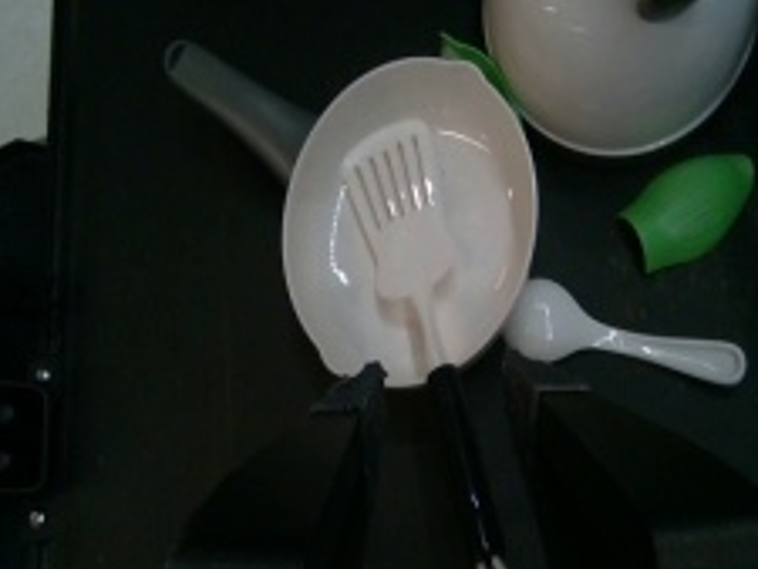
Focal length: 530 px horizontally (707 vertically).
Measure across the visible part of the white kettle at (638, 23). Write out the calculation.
True size ≈ 11.8 cm
Edge pixels: (483, 23), (756, 23)
Apparent size = 756 − 483 = 273 px
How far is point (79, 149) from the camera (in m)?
0.34
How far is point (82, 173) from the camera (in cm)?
33.1
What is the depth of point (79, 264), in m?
0.32
